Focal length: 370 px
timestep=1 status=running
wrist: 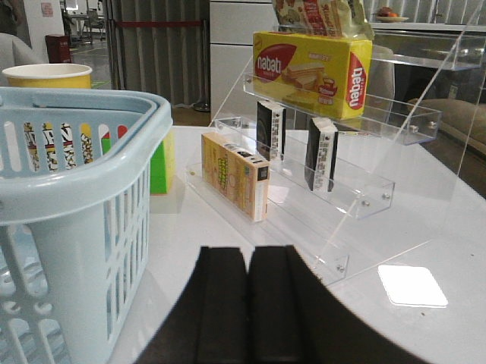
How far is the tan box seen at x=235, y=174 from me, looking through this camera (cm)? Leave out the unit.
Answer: 51.2
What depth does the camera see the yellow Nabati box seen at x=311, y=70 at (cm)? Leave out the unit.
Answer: 47.4
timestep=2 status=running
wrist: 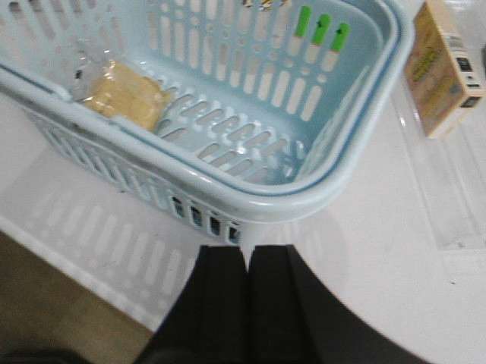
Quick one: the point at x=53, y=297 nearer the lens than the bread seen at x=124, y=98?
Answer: Nope.
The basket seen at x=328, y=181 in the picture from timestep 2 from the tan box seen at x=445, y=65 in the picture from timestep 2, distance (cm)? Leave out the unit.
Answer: 30.7
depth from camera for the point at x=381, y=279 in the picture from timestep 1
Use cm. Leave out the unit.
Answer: 41.0
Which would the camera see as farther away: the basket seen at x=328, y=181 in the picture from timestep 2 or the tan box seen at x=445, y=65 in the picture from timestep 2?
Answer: tan box
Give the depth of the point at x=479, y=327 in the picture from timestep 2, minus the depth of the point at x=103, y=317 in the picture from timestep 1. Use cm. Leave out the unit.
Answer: 9.4
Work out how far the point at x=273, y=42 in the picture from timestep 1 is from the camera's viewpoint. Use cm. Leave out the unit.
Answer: 52.7
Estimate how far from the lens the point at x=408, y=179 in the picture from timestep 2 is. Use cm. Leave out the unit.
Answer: 44.0
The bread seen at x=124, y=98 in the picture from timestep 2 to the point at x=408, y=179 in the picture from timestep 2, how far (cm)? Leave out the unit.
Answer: 33.0
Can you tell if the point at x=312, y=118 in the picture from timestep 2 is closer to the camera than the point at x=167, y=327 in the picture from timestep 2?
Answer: Nope.
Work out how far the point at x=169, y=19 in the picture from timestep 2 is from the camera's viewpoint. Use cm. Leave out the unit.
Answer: 42.0
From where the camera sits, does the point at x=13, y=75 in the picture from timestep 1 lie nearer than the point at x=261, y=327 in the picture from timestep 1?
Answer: Nope.
